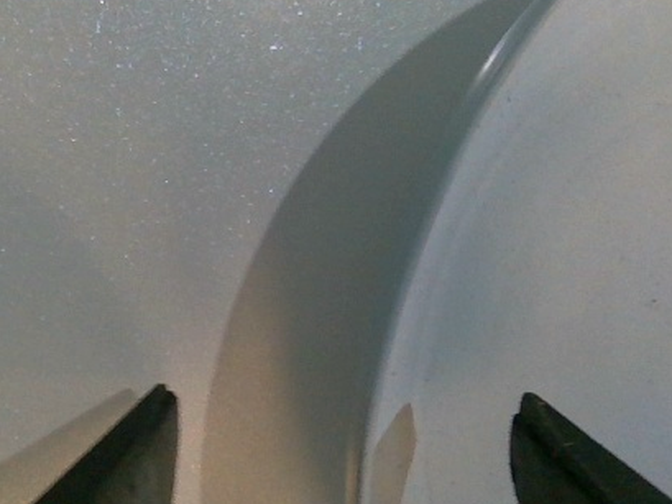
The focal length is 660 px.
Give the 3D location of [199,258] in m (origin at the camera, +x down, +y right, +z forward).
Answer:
(0.001, -0.023, 0.107)

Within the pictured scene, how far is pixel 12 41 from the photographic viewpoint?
8.9 cm

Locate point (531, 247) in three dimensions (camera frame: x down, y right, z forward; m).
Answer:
(-0.001, 0.037, 0.127)

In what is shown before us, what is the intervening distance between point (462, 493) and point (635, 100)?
85mm

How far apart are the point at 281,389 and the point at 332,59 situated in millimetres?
58

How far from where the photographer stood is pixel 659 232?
0.475 ft

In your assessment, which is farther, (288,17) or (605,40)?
(605,40)

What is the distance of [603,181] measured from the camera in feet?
0.441

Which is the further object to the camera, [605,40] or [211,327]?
[605,40]

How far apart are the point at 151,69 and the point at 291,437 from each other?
67 millimetres

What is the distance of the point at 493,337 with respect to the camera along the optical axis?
12.6 cm

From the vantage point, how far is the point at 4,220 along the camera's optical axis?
92 mm

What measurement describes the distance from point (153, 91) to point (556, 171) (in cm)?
7.6

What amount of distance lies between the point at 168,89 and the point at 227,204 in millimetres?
20

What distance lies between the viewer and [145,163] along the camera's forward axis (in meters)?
0.100

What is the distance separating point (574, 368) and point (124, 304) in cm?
9.1

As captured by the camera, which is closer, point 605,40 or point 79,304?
point 79,304

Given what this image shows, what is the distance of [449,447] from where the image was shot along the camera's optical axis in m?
0.124

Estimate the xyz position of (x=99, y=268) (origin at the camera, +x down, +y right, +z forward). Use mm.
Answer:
(3, -37, 100)

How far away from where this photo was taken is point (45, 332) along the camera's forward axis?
97 mm

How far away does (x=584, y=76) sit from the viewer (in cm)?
12.9
